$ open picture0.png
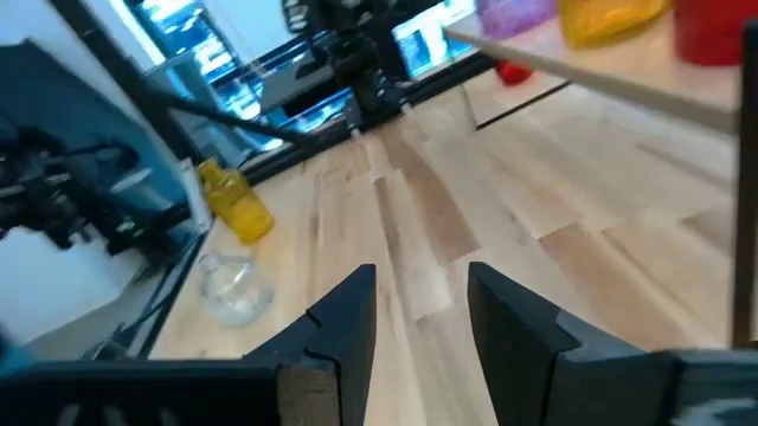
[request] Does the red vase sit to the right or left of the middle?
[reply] Right.
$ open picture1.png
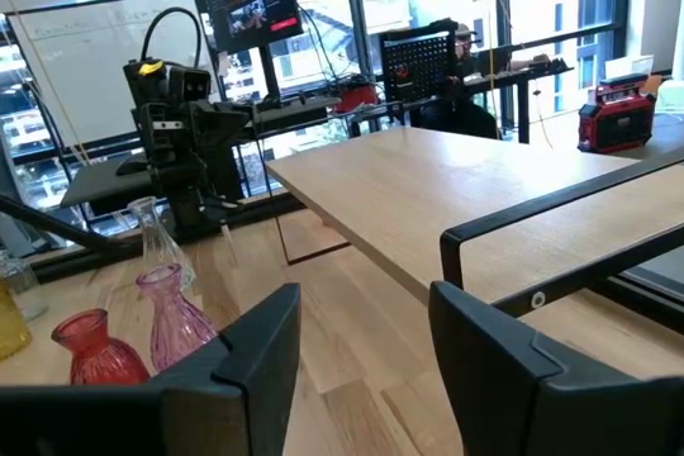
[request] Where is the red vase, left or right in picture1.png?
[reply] Left.
